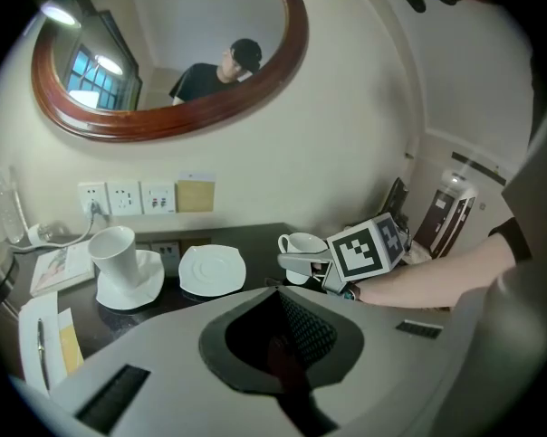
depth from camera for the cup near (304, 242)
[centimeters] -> Its depth is about 30.1 cm.
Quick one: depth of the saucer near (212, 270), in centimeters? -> About 27.5 cm.
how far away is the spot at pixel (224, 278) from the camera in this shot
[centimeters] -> Looks like 26.5 cm.
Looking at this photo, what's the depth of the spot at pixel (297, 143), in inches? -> The camera is 17.6 in from the spot at pixel (297, 143).
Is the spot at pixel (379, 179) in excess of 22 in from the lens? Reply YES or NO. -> YES
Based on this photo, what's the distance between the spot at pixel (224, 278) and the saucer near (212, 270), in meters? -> approx 0.034 m
